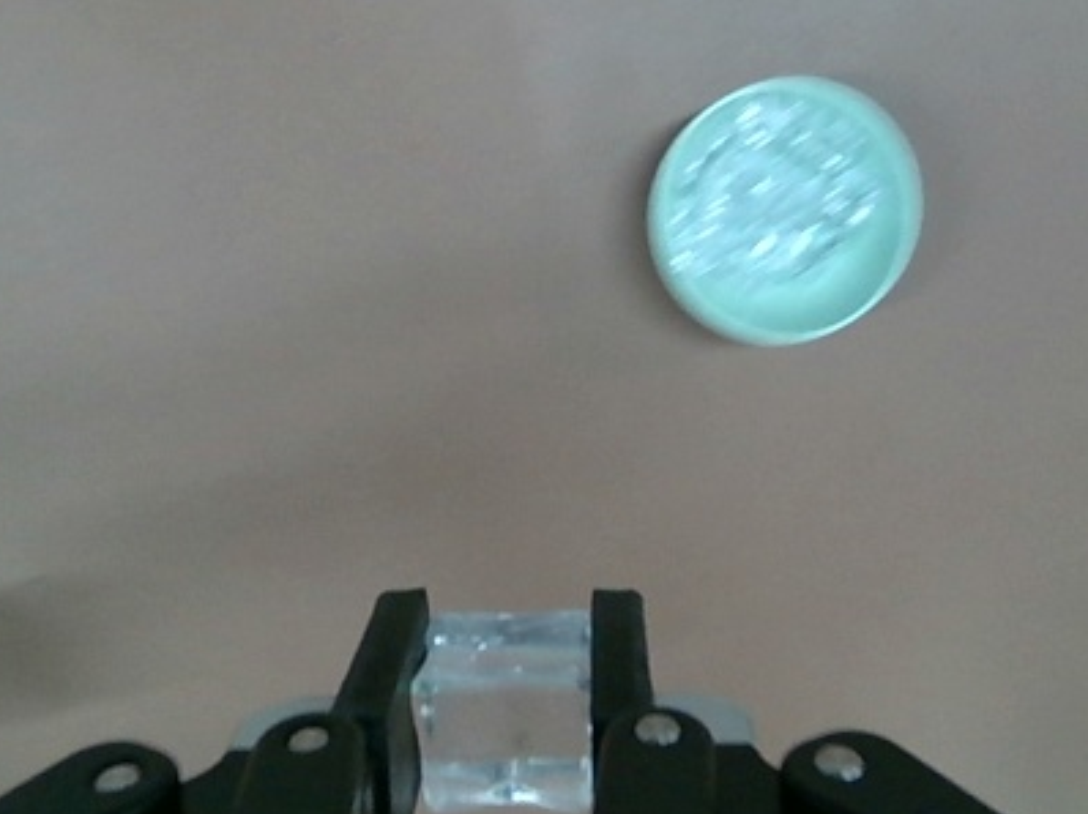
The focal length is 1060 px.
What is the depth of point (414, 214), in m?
0.594
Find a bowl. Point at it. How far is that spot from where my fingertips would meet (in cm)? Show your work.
Where the fingertips would meet: at (507, 648), depth ~ 16.4 cm
Bowl: at (788, 214), depth ~ 56.7 cm
Ahead = object depth - fingertip depth = 56.7 - 16.4 = 40.3 cm
Right of the fingertips ~ 12.4 cm
Down from the fingertips ~ -8.6 cm
Total distance = sqrt(ahead**2 + right**2 + down**2) = sqrt(40.3**2 + 12.4**2 + (-8.6)**2) = 43.0 cm
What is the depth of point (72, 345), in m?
0.605
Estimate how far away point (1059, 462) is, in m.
0.612
